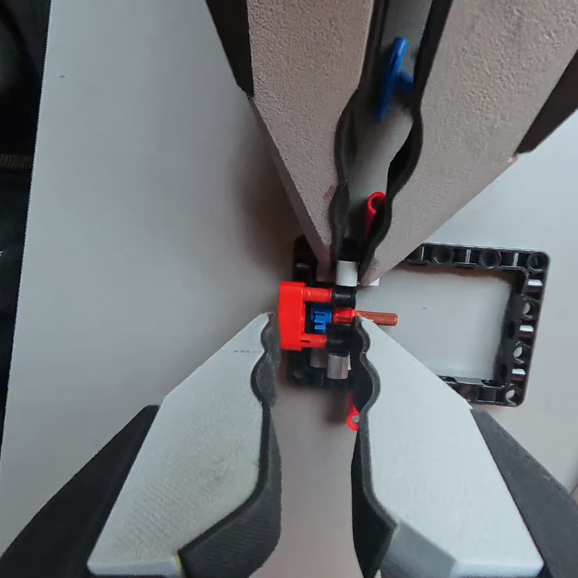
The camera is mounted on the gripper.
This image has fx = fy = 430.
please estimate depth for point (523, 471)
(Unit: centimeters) 7.2
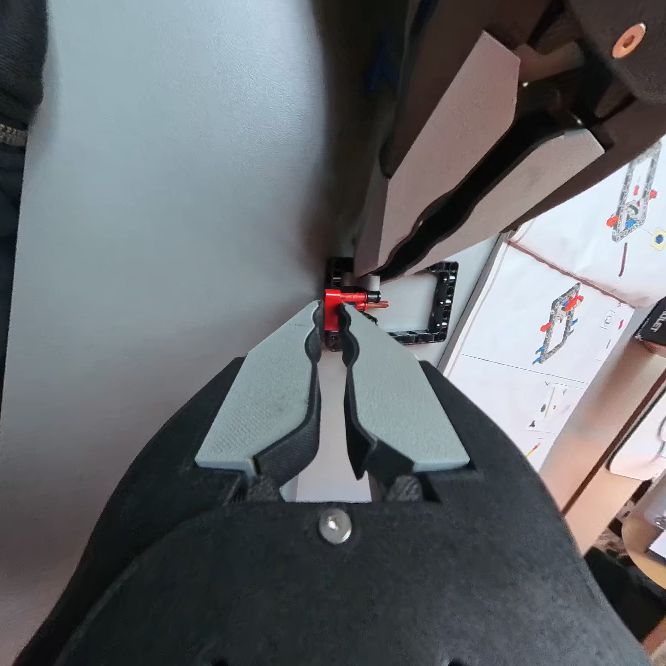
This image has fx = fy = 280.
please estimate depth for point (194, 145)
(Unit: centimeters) 12.5
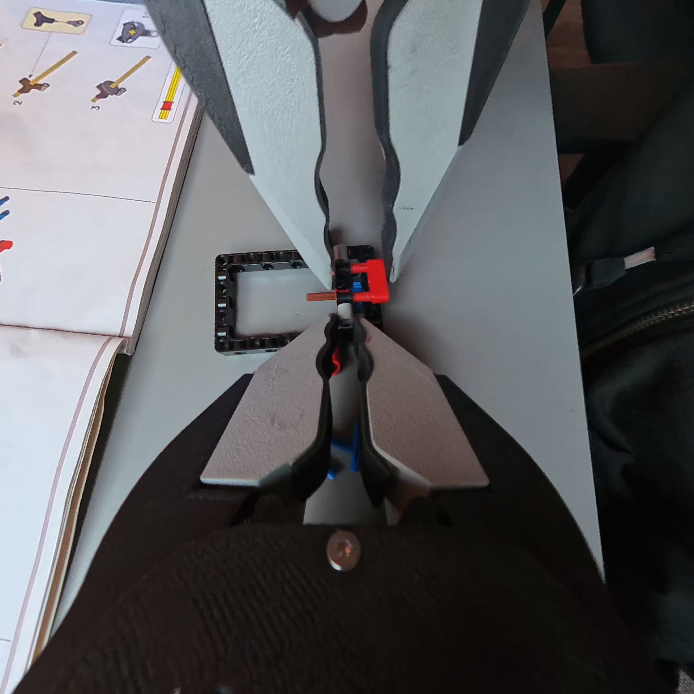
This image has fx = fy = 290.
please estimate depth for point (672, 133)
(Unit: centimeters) 13.2
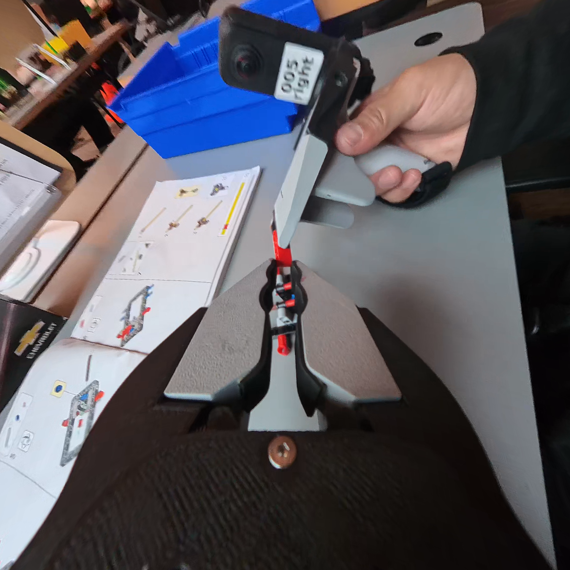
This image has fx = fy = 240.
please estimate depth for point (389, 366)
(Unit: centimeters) 7.2
